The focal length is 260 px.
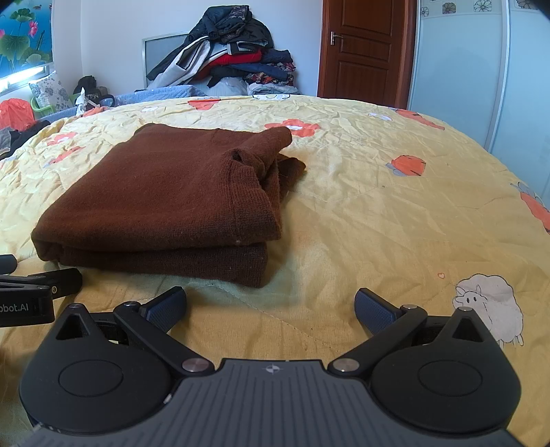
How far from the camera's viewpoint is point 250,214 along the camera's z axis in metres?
0.133

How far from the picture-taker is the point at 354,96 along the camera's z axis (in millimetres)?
2274

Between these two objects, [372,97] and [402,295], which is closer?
[402,295]

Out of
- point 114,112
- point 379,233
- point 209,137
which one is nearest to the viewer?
point 379,233

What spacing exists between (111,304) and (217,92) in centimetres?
205.6

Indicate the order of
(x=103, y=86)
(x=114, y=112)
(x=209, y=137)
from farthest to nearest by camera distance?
(x=103, y=86)
(x=114, y=112)
(x=209, y=137)

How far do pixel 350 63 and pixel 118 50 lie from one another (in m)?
2.402

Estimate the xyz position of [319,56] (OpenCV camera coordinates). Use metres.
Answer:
(0.430, -1.699, 2.067)

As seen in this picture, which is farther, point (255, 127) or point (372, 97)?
point (372, 97)

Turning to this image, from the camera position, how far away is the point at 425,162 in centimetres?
33.7

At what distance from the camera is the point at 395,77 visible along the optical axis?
6.934 feet

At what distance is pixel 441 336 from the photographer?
6.3 centimetres

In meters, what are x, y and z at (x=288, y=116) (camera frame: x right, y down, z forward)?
(0.026, -0.237, 0.493)

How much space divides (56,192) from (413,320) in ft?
1.310

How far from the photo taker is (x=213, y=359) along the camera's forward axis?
0.388ft

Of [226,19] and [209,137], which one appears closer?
[209,137]

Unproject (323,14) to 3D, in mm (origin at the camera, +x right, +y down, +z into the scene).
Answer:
(452, -2057, 1766)

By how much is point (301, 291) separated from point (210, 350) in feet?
0.216

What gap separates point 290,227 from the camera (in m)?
0.205

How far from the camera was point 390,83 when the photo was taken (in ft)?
7.075

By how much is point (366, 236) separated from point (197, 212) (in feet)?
0.434

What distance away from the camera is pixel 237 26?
1.552m

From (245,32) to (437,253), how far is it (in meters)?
2.157
